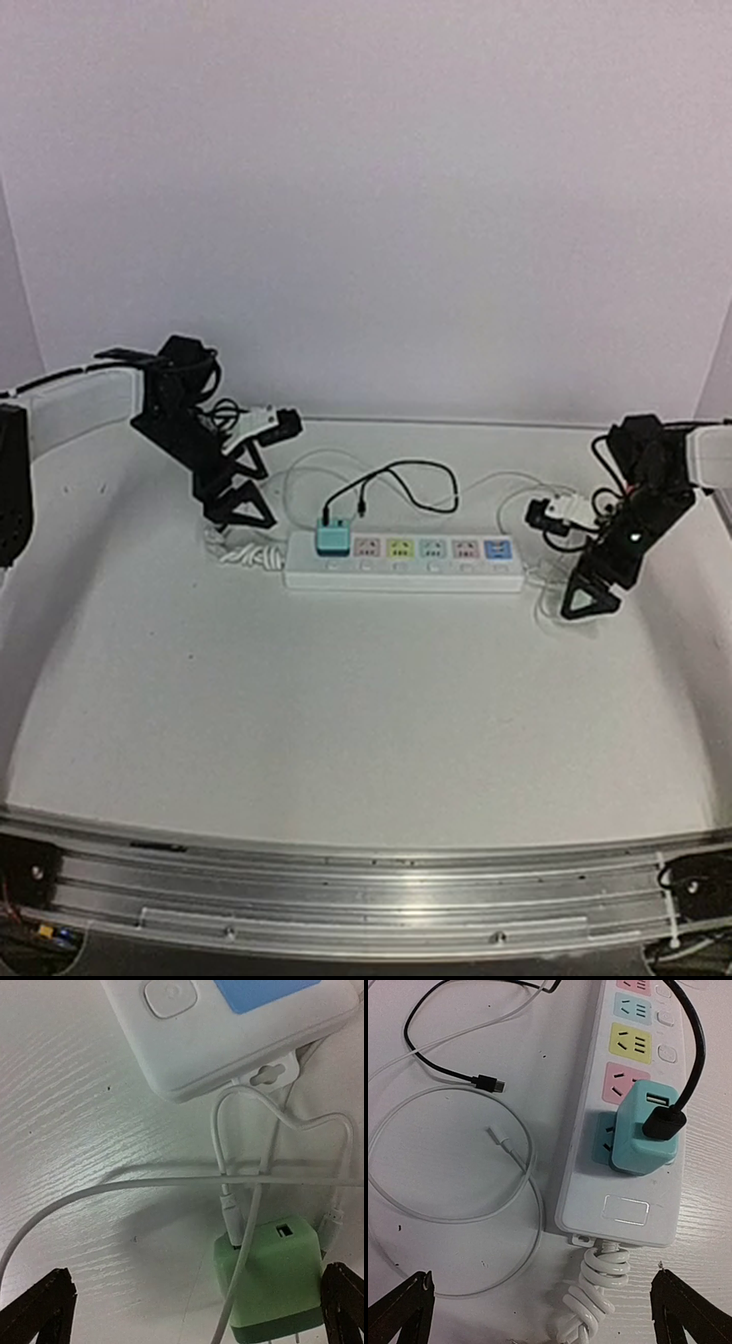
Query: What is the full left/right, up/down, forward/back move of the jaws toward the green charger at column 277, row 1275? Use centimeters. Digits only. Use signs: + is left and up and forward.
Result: (-3.0, +0.1, +0.4)
